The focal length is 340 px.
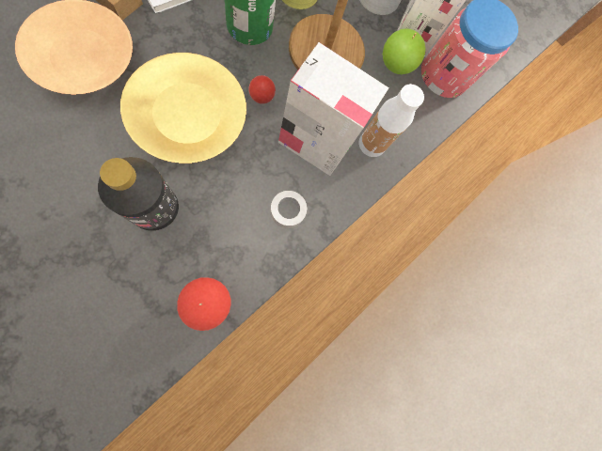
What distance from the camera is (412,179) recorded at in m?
1.380

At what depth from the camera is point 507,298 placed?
2.077 ft

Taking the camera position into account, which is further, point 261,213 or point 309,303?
point 309,303

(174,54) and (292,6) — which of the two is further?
(292,6)

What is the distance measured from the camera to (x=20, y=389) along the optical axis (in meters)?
0.412

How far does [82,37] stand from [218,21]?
202mm

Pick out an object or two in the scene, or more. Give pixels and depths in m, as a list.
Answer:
- ball (261, 89): 0.497 m
- box (327, 108): 0.379 m
- bottle (390, 120): 0.445 m

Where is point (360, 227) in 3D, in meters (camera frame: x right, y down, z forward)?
(0.227, 0.009, 1.307)

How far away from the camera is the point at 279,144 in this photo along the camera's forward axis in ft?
1.721

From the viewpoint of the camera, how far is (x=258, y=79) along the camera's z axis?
49.8 cm

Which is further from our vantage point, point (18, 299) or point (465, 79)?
point (465, 79)

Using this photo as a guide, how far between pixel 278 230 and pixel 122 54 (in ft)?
1.122

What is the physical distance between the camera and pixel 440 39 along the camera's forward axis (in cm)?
52.8

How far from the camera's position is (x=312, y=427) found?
772 mm

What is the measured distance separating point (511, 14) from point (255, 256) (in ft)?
1.629

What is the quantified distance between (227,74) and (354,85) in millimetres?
223

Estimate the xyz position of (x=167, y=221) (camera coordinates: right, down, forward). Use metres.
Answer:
(-0.178, -0.006, 0.460)

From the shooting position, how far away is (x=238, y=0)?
1.528ft
